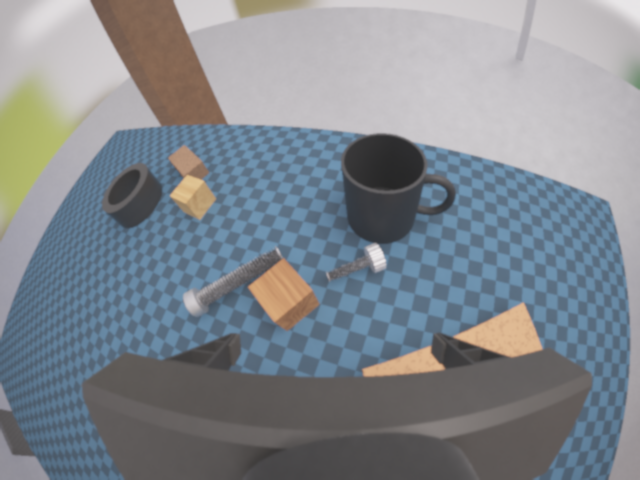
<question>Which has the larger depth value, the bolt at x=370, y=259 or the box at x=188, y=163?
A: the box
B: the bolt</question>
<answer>A</answer>
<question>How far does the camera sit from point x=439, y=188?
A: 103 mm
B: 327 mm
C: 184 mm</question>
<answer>B</answer>
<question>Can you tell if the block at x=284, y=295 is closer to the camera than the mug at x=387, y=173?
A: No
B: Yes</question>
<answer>B</answer>
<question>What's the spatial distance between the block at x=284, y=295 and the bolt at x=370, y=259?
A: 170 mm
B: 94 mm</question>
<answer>B</answer>
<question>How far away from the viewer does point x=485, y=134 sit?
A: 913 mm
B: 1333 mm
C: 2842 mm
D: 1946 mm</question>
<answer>B</answer>
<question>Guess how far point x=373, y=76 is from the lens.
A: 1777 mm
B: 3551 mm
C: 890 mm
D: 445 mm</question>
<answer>A</answer>
